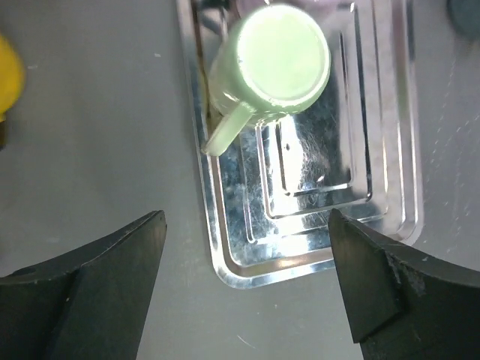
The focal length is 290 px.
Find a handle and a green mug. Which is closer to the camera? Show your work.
Handle: pixel (234, 121), depth ≈ 23.0 cm
Green mug: pixel (271, 70), depth ≈ 20.7 cm
Depths: 20.7 < 23.0
Closer to the camera: green mug
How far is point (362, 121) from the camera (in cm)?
33.2
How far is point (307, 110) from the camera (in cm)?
31.4
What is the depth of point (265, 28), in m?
0.204
